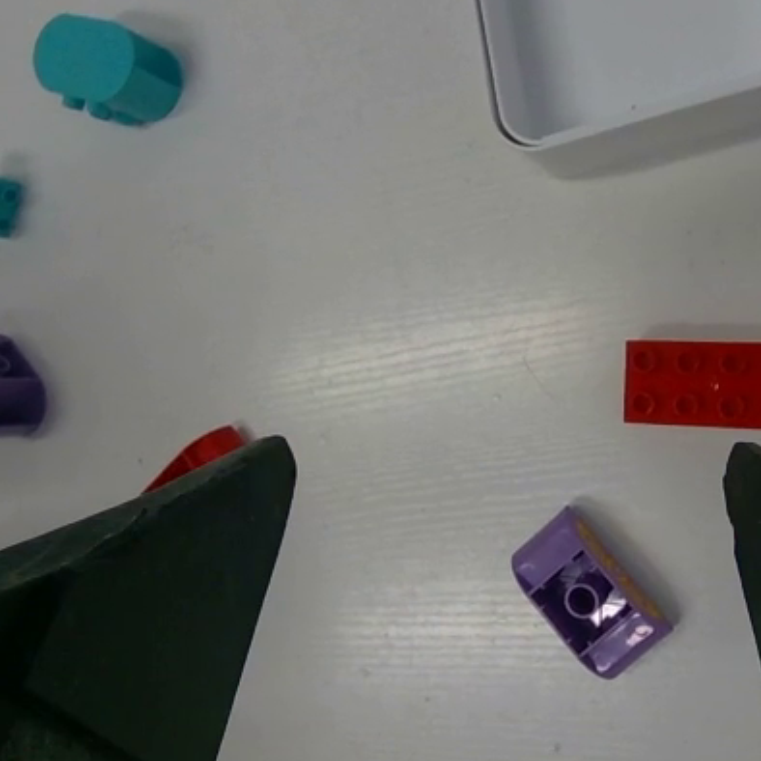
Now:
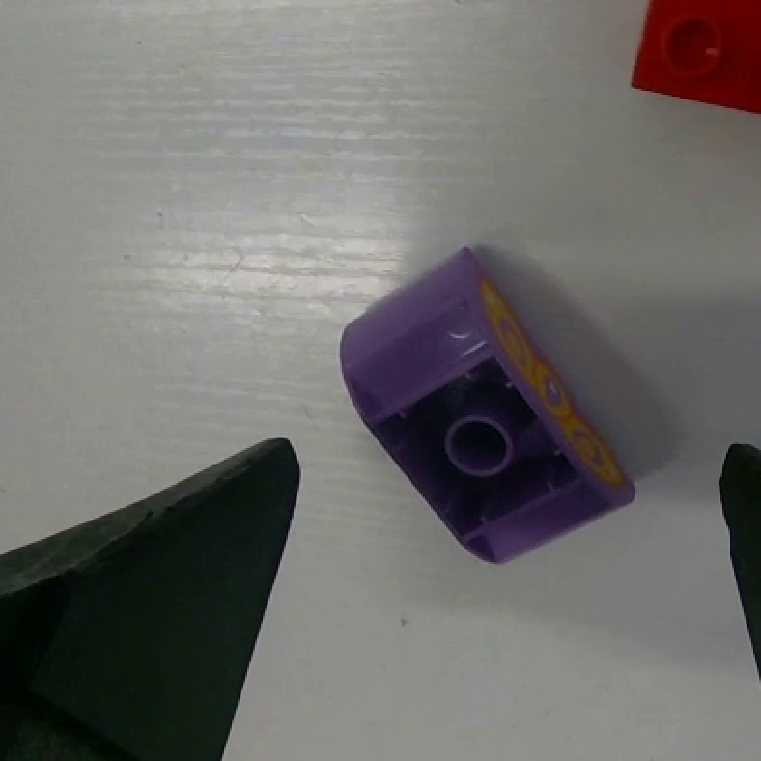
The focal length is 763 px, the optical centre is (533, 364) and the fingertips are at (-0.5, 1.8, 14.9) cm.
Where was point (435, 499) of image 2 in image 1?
[563, 634]
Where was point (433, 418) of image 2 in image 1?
[561, 587]
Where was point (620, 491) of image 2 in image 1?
[662, 625]
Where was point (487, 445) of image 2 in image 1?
[586, 600]
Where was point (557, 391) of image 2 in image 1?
[620, 571]
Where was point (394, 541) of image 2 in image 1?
[551, 682]
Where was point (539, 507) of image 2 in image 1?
[618, 633]
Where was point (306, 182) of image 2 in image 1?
[491, 485]
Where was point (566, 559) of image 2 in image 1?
[647, 687]
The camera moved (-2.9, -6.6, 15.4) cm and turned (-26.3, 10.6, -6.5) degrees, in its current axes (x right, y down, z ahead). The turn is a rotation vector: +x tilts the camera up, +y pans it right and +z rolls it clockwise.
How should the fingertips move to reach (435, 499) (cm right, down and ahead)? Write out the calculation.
Match in image 1: (563, 634)
Lens distortion: small
Corrected for the turn = (563, 634) rotated by (26.3, -10.6, 6.5) degrees = (411, 267)
Shift in y = 267 - 499 = -232 px
Pixels from centre = 267 - 364 = -97 px
Depth = (focal length * move down - pixels from centre * move ahead) / shift = (763 * (-6.6) - (-97) * 15.4) / (-232) = (-5035.8 - (-1493.8)) / (-232) = -3542 / (-232) = 15.3 cm
Right of the camera = (x - centre x) * depth / focal length = (435 - 533) * 15.3 / 763 = -2.0 cm
Down from the camera = (y - centre y) * depth / focal length = (499 - 364) * 15.3 / 763 = 2.7 cm
From the fingertips = (right, down, depth) - fingertips = (-2.0, 2.7, 15.3) - (-0.5, 1.8, 14.9) = (-1.5, 0.9, 0.4) cm
Would the fingertips close on that exact spot? yes
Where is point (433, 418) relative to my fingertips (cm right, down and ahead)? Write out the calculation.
Match in image 1: (561, 587)
Lens distortion: small
Corrected for the turn = (561, 587) rotated by (26.3, -10.6, 6.5) degrees = (413, 223)
Shift in y = 223 - 418 = -195 px
Pixels from centre = 223 - 364 = -141 px
Depth = (focal length * move down - pixels from centre * move ahead) / shift = (763 * (-6.6) - (-141) * 15.4) / (-195) = (-5035.8 - (-2171.4)) / (-195) = -2864.4 / (-195) = 14.7 cm
Right of the camera = (x - centre x) * depth / focal length = (433 - 533) * 14.7 / 763 = -1.9 cm
Down from the camera = (y - centre y) * depth / focal length = (418 - 364) * 14.7 / 763 = 1.0 cm
From the fingertips = (right, down, depth) - fingertips = (-1.9, 1.0, 14.7) - (-0.5, 1.8, 14.9) = (-1.4, -0.8, -0.2) cm
Would the fingertips close on that exact spot? yes
